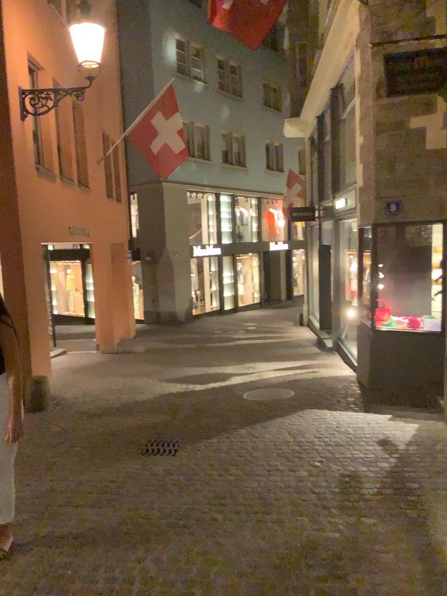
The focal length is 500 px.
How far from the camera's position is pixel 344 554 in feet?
9.17

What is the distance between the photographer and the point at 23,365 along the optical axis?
2932 mm

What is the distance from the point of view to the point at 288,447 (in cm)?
456

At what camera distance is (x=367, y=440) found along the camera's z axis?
4.68m

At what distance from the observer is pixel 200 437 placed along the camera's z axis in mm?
4922

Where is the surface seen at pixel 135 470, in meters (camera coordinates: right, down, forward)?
(-0.73, 1.49, 4.14)

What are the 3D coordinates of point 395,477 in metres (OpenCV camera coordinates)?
(1.33, 1.43, 3.81)

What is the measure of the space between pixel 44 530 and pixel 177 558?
3.14ft

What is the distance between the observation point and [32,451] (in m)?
4.59

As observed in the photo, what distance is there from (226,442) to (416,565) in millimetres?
2326

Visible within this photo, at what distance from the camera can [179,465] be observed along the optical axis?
4.22m

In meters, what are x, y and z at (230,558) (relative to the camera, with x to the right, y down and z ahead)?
(0.04, 1.50, 2.79)

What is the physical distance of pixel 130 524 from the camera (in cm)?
323

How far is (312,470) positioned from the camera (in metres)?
4.01
